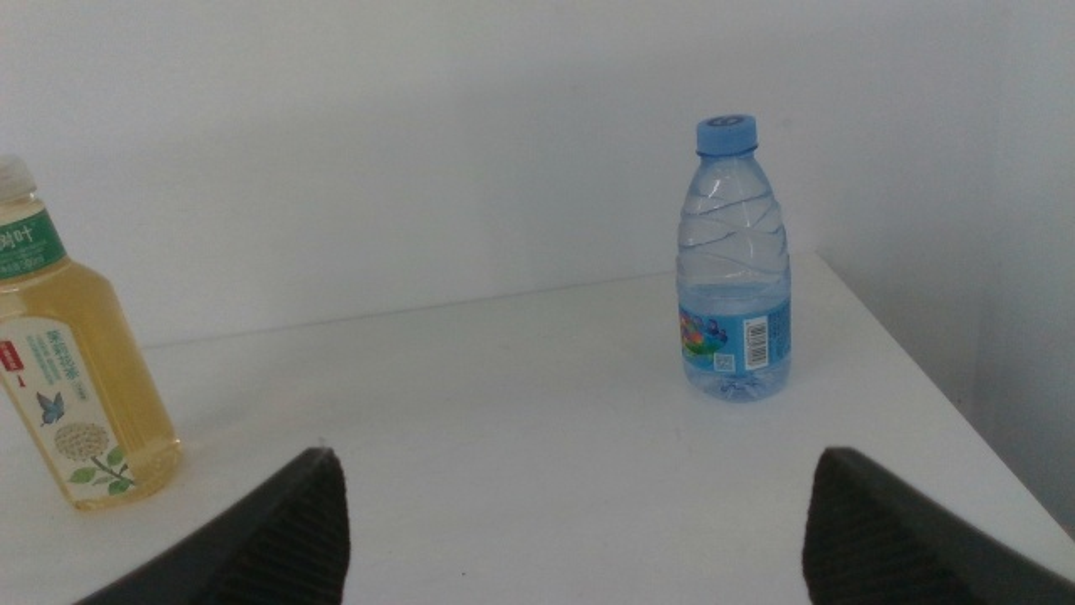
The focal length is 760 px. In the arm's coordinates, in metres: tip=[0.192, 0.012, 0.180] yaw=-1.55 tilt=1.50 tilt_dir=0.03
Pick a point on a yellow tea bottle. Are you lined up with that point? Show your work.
Yellow tea bottle: pixel (71, 385)
Spot straight below the gripper: below the picture
Gap right in the picture ≈ -0.284 m
Gap up in the picture ≈ 0.272 m
Picture right, in the arm's axes = (cos(yaw), sin(yaw)) = (cos(-1.55), sin(-1.55)) = (0.021, -1.000)
Picture up, in the arm's axes = (-sin(yaw), cos(yaw)) = (1.000, 0.021)
Move = gap right * picture right + gap up * picture up = -0.284 * (0.021, -1.000) + 0.272 * (1.000, 0.021) = (0.266, 0.290) m
New position = tip + move = (0.192, 0.012) + (0.266, 0.290) = (0.458, 0.302) m
Distance to move = sqrt(0.266^2 + 0.290^2) = 0.394 m
Lined up (within 0.02 m)? 0.394 >= 0.02, so no
